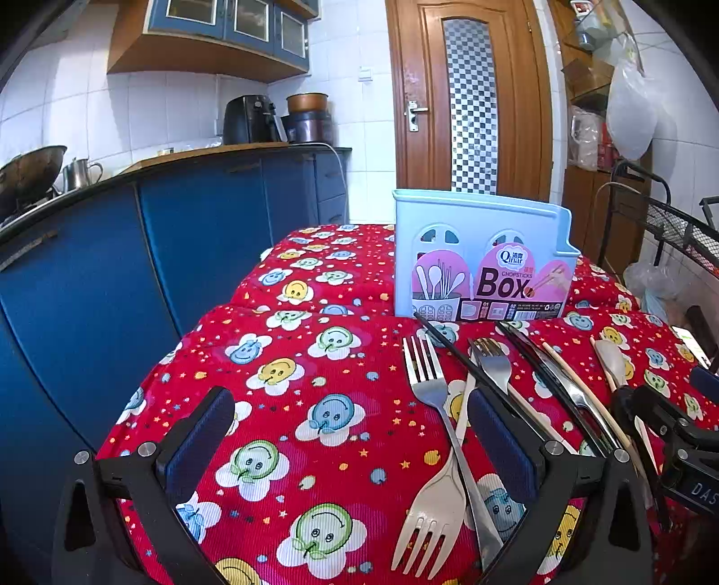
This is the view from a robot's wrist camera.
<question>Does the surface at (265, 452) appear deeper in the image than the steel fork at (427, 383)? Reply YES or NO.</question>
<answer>NO</answer>
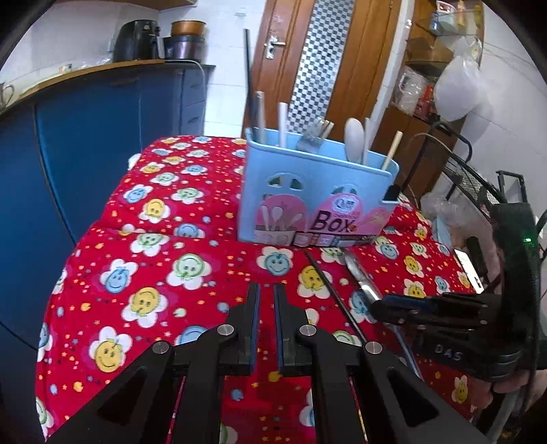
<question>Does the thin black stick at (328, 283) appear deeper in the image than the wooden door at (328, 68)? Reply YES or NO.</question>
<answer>NO</answer>
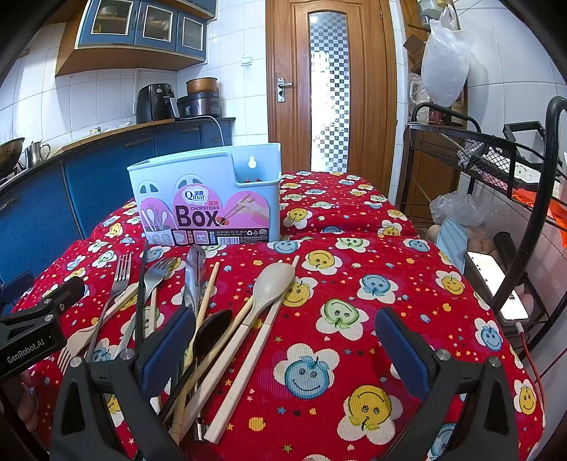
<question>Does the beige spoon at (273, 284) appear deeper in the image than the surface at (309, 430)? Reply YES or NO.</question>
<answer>YES</answer>
